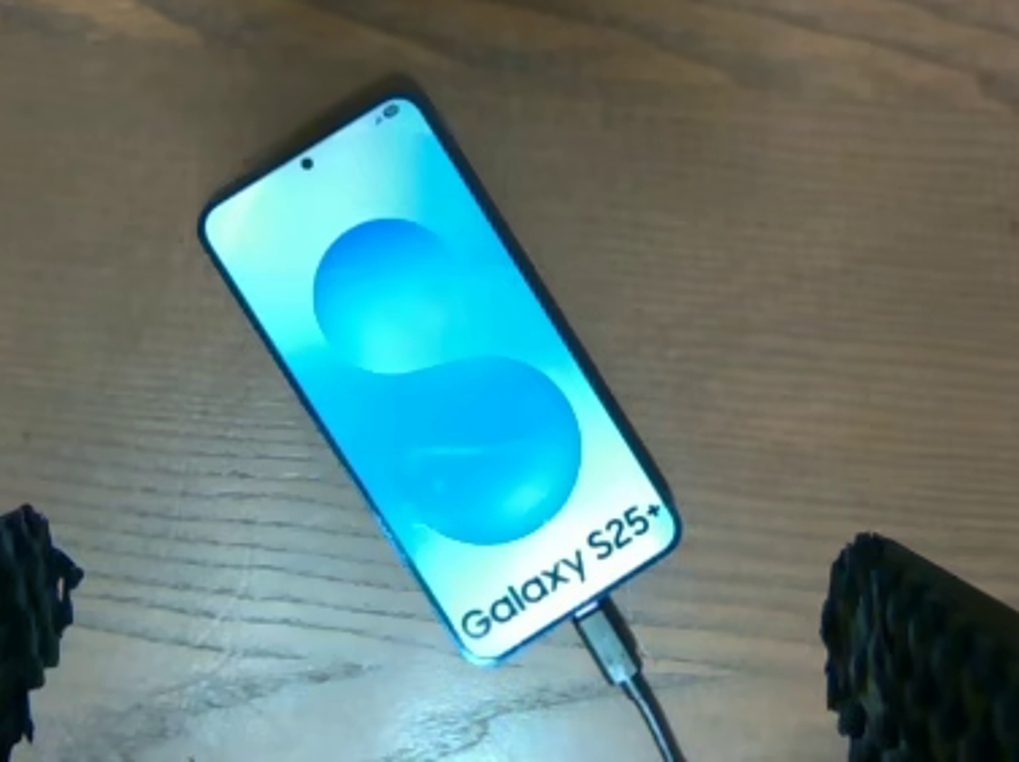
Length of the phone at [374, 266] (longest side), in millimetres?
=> About 157 mm.
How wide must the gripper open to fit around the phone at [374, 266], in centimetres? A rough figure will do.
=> Somewhere near 7 cm.
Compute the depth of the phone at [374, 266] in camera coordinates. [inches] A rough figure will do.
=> Approximately 10 in.
